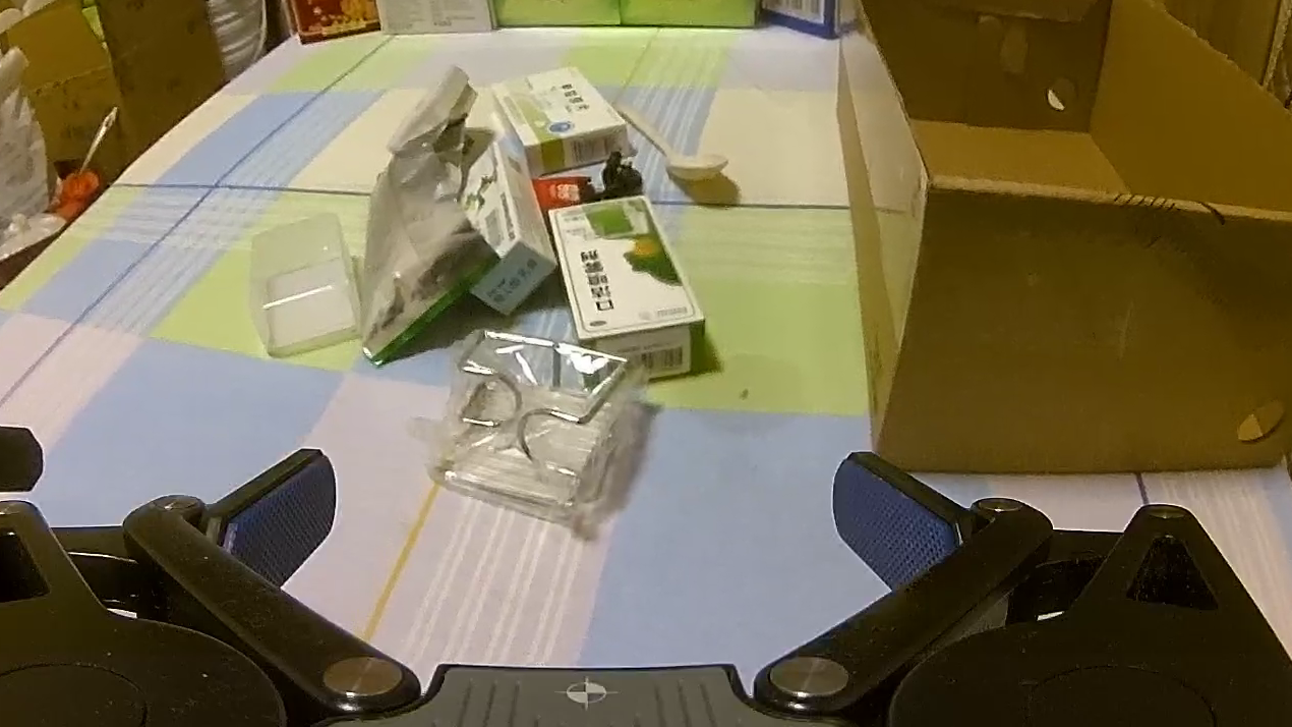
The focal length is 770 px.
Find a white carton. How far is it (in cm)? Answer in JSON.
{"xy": [635, 308], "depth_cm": 33.6}
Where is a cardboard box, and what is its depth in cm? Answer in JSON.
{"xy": [1115, 262], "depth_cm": 20.3}
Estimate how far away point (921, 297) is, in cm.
23.1
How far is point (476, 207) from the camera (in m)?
0.438
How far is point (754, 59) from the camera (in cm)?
63.7
